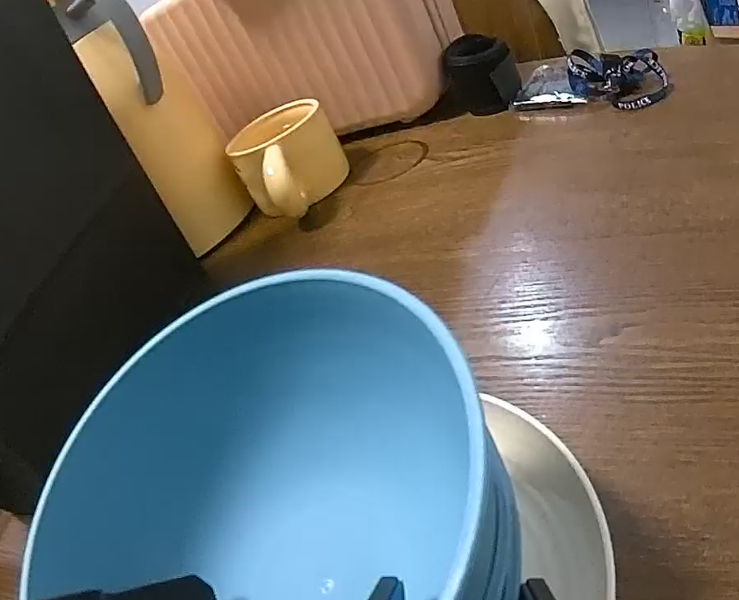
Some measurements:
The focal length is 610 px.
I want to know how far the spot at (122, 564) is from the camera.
approximately 17.7cm
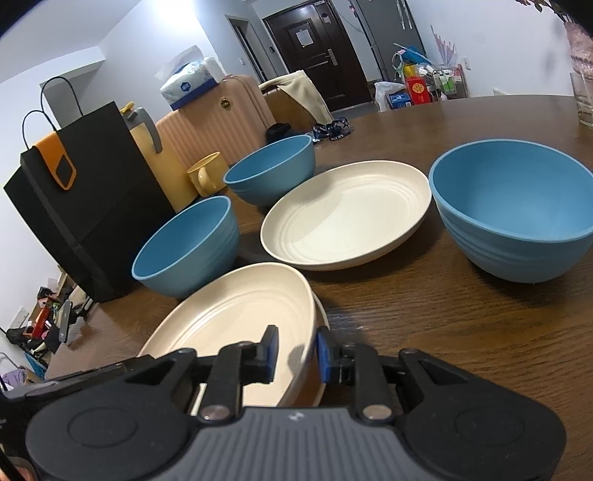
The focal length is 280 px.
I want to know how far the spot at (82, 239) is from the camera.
approximately 36.2cm
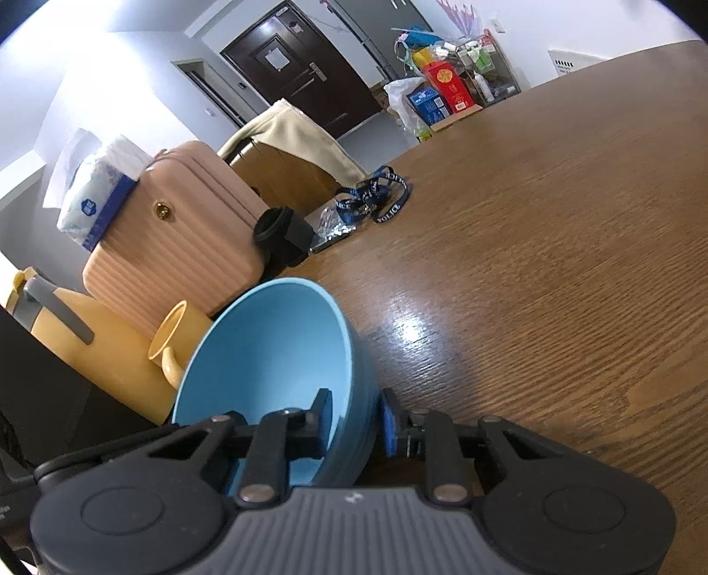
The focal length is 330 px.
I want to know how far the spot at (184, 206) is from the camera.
approximately 36.1cm
